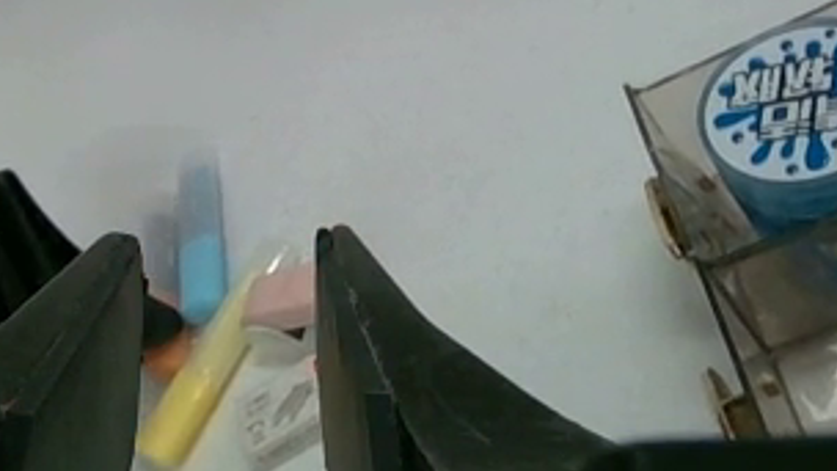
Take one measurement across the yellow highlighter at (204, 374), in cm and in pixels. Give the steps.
Real size ≈ 11.6 cm
Edge pixels: (149, 466), (275, 256)
Apparent size = sqrt((275 - 149)^2 + (466 - 256)^2) = 245 px
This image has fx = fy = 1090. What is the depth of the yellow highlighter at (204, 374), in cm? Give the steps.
Distance = focal length * real size / apparent size = 1090 * 11.6 / 245 = 51.6 cm
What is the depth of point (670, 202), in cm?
35.5
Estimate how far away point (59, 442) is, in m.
0.090
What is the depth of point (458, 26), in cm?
56.2
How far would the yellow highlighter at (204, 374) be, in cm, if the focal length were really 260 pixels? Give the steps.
Distance = focal length * real size / apparent size = 260 * 11.6 / 245 = 12.3 cm
